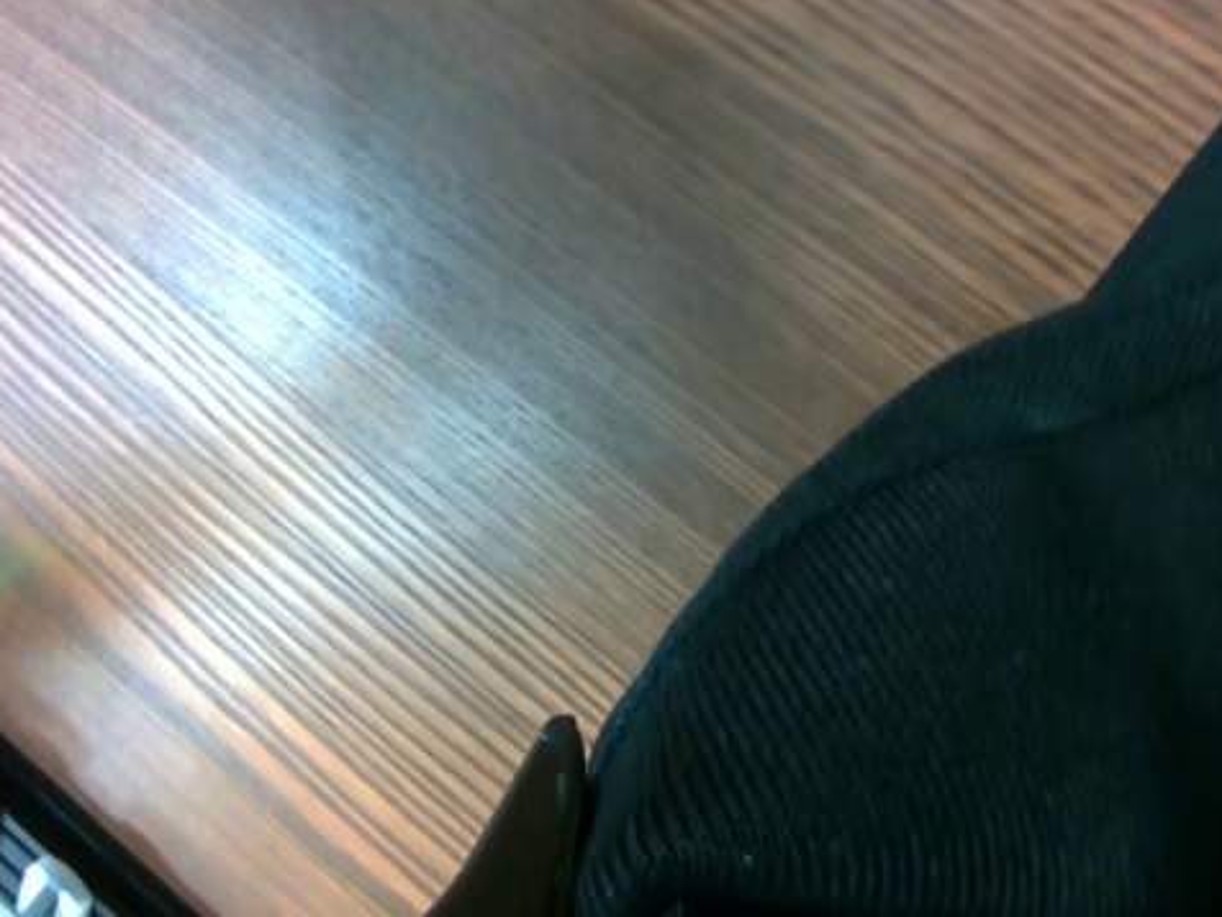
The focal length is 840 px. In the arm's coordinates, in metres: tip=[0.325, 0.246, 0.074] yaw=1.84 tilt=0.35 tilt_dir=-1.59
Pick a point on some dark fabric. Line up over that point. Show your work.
Dark fabric: at (1192, 450)
Where the gripper would land: (770, 494)
Offset right in the picture: about 0.069 m
Offset up in the picture: about 0.021 m
Picture right, in the arm's axes = (cos(yaw), sin(yaw)) = (cos(1.84), sin(1.84)) = (-0.266, 0.964)
Picture up, in the arm's axes = (-sin(yaw), cos(yaw)) = (-0.964, -0.266)
Move = offset right * picture right + offset up * picture up = 0.069 * (-0.266, 0.964) + 0.021 * (-0.964, -0.266) = (-0.039, 0.061) m
New position = tip + move = (0.325, 0.246) + (-0.039, 0.061) = (0.286, 0.307) m
Length of the move = sqrt((-0.039)^2 + 0.061^2) = 0.072 m
Lined up before the move (within 0.02 m)? 0.072 >= 0.02, so no
